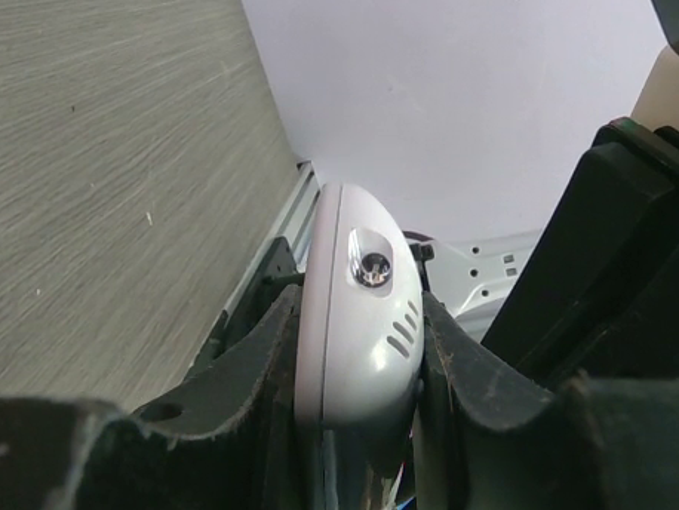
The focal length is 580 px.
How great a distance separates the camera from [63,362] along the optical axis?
0.282 metres

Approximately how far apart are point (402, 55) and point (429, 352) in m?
0.639

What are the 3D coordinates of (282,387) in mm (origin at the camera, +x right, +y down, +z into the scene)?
(-8, 20, 88)

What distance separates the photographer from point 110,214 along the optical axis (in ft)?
1.115

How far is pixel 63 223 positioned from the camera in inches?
11.80

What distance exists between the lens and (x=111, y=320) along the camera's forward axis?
322mm

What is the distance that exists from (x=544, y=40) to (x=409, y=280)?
2.141 ft

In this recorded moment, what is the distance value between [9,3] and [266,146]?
0.345 metres

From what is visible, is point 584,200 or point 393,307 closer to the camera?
point 393,307

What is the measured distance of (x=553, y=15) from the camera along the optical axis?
642mm

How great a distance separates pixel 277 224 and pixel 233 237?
11.7 centimetres

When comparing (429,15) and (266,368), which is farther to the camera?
(429,15)

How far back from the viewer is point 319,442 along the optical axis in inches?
3.54

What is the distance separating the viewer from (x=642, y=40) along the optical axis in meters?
0.643

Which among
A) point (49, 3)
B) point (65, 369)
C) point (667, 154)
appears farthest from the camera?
point (49, 3)

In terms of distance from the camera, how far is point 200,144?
47.2 cm

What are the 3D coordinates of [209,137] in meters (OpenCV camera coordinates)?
(-0.108, -0.099, 0.490)

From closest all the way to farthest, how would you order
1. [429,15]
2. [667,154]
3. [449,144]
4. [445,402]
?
[445,402] < [667,154] < [429,15] < [449,144]

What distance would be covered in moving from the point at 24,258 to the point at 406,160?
543mm

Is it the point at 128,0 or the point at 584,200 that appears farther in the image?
the point at 128,0

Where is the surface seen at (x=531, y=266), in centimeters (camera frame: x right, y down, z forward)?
(5.2, 0.3, 15.6)

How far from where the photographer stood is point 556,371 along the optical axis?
0.155m

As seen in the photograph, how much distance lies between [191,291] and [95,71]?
0.155 metres
